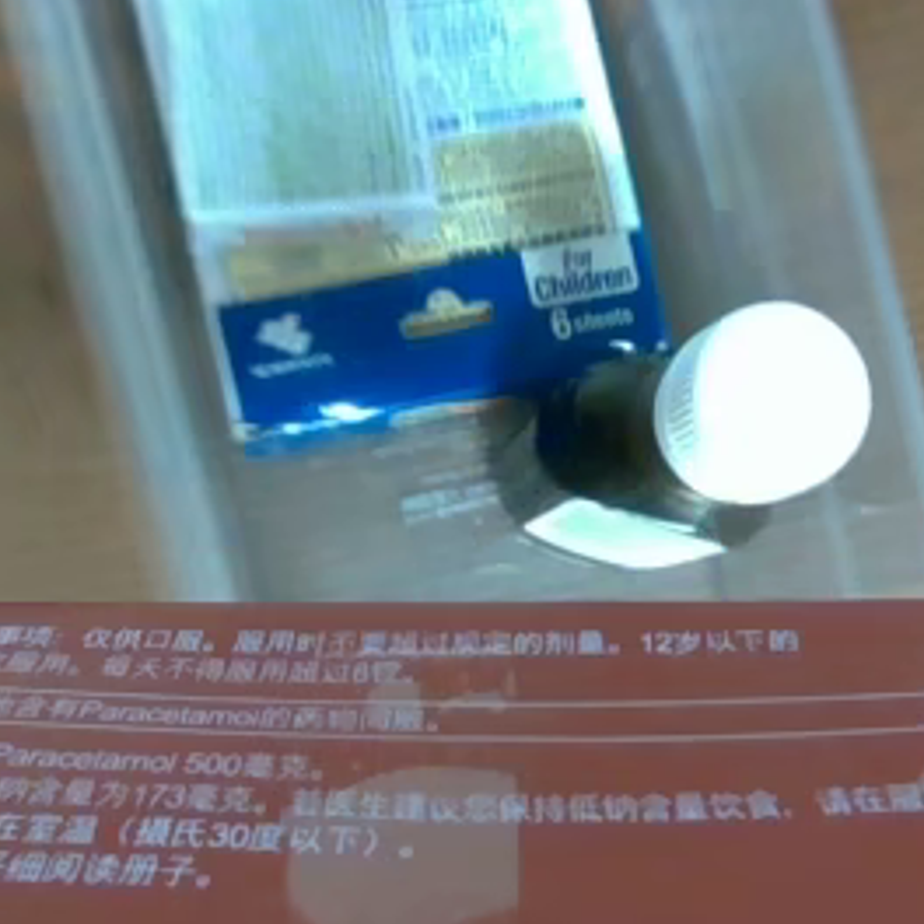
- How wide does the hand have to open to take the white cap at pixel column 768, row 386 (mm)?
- ~34 mm.
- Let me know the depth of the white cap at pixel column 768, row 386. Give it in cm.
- ~17.7 cm.
